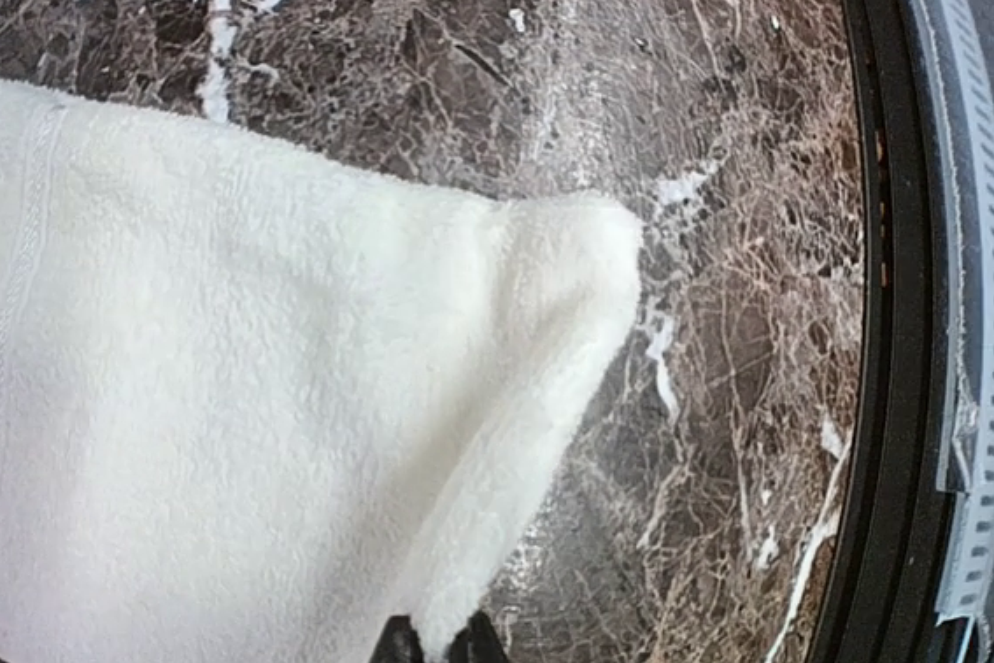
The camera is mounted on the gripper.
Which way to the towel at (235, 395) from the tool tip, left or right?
left
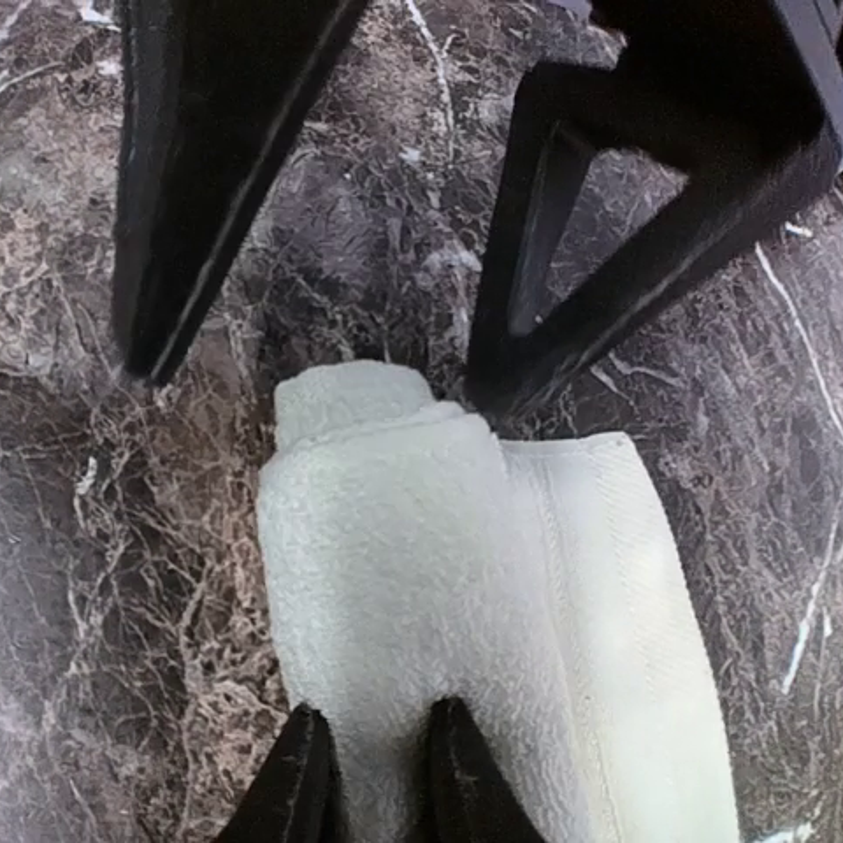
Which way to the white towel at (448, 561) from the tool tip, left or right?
right
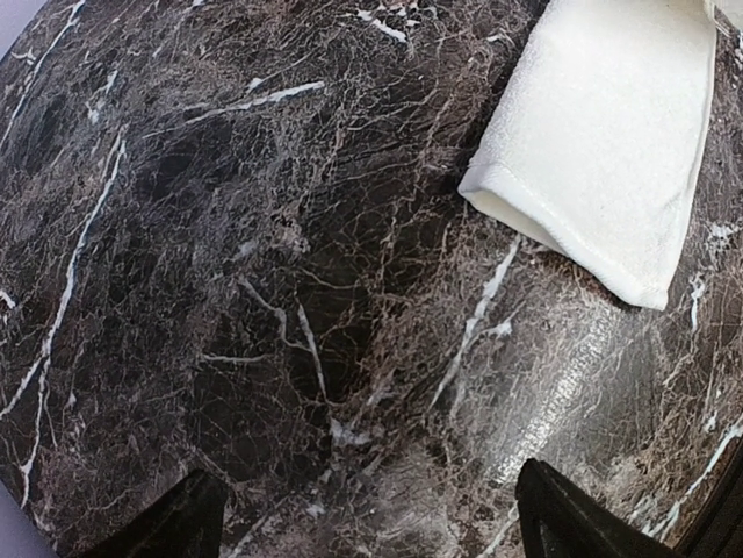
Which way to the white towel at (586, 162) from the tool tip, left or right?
right
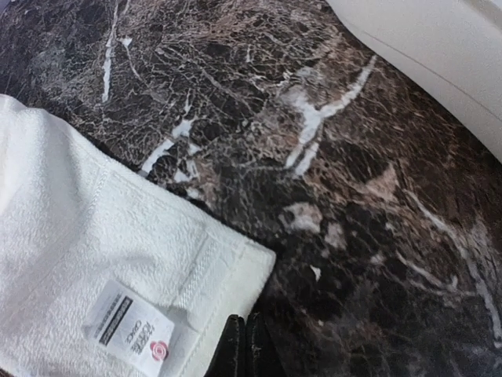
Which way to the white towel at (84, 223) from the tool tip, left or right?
left
